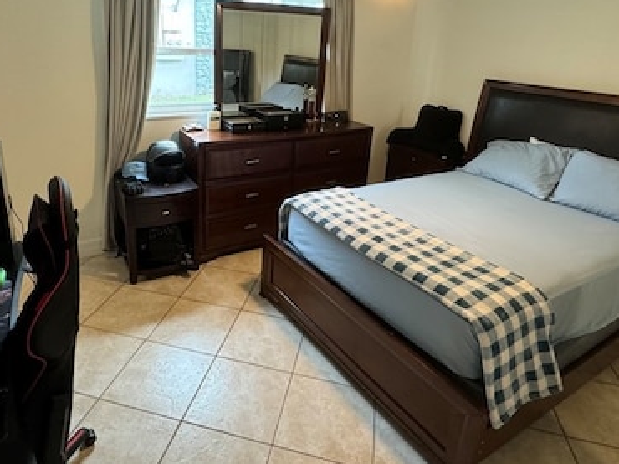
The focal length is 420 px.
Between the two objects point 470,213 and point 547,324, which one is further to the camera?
point 470,213

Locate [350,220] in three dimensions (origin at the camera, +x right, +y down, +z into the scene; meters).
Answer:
(0.19, -0.07, 2.13)

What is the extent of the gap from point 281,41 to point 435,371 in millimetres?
2572

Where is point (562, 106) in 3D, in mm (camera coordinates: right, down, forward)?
(1699, -873, 2929)

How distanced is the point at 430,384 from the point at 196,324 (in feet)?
4.29

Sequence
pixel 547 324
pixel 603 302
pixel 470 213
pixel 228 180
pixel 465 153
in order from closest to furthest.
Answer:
pixel 547 324 → pixel 603 302 → pixel 470 213 → pixel 228 180 → pixel 465 153

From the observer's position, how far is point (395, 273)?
183cm

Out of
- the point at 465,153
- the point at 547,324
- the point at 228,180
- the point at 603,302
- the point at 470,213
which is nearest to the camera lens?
the point at 547,324

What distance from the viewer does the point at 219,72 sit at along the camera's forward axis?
2939 mm

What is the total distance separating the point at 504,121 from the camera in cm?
323

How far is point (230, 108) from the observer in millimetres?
3063

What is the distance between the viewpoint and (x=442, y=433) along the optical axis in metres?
1.73

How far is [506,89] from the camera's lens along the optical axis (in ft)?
10.5

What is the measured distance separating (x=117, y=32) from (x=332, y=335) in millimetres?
2173

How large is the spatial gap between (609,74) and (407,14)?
5.53 feet

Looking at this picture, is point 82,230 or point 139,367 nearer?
point 139,367

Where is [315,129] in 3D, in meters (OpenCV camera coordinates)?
(0.03, -0.81, 3.20)

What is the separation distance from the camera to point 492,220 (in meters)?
2.33

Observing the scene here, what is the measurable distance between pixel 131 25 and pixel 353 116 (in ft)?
6.80

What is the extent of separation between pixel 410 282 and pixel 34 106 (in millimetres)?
2406

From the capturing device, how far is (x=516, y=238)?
7.06 ft

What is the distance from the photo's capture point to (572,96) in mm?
2887

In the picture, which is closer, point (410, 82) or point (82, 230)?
point (82, 230)
